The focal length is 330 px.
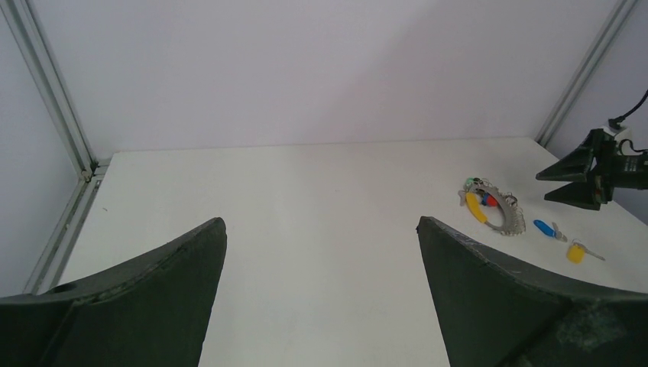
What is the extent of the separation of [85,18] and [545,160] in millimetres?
1060

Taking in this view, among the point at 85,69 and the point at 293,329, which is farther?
the point at 85,69

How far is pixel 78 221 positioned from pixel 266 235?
1.067 feet

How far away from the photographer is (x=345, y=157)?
2.526 feet

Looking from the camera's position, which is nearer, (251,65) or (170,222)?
(170,222)

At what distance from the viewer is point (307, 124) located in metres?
0.763

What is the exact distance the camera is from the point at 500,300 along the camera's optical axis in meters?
0.081

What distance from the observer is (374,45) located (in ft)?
2.233

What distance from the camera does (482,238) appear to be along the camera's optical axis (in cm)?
61.6

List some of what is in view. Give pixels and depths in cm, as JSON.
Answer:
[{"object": "yellow-capped key", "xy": [577, 253], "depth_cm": 61.2}, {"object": "blue-capped key", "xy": [545, 226], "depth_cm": 65.8}]

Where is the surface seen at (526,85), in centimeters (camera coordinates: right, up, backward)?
(51.8, 26.2, -84.6)

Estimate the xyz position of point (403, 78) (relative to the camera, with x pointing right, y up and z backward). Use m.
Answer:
(0.173, 0.245, -0.747)

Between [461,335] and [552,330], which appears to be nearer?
[552,330]

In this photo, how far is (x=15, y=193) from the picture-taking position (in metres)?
0.476

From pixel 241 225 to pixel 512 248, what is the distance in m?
0.493

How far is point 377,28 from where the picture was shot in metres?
0.661

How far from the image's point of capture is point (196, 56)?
612 millimetres

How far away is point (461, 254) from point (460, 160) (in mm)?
781
